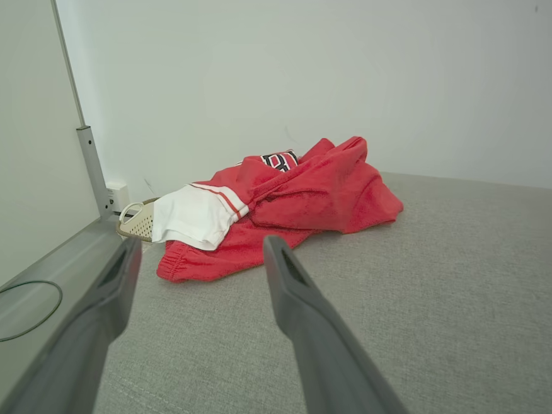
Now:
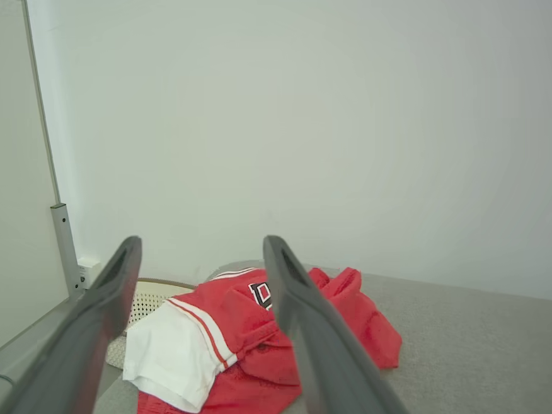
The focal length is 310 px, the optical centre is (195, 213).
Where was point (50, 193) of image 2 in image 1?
[74, 117]
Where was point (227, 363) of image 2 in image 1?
[240, 213]
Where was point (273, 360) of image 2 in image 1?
[280, 206]
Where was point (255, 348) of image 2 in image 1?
[264, 199]
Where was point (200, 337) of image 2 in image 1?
[218, 201]
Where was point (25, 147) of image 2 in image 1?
[49, 68]
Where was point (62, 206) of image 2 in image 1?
[87, 128]
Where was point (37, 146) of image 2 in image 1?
[60, 67]
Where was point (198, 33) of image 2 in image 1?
out of view
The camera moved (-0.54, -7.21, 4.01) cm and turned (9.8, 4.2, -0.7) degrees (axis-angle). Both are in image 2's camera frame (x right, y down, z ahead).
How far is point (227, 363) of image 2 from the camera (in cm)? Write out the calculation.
In image 1: (240, 213)
Lens distortion: small
Without the rotation = (240, 213) rotated by (-9.8, -4.2, 0.7) degrees = (217, 267)
Disparity in y = 267 - 363 = -96 px
Pixels from centre = 267 - 213 = 54 px
Depth = (focal length * move down - pixels from centre * move ahead) / disparity = (310 * (-7.21) - 54 * 4.01) / (-96) = (-2235.1 - 216.54) / (-96) = -2451.64 / (-96) = 25.5 cm
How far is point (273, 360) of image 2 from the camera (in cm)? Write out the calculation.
In image 1: (280, 206)
Lens distortion: small
Without the rotation = (280, 206) rotated by (-9.8, -4.2, 0.7) degrees = (257, 260)
Disparity in y = 260 - 360 = -100 px
Pixels from centre = 260 - 213 = 47 px
Depth = (focal length * move down - pixels from centre * move ahead) / disparity = (310 * (-7.21) - 47 * 4.01) / (-100) = (-2235.1 - 188.47) / (-100) = -2423.57 / (-100) = 24.2 cm
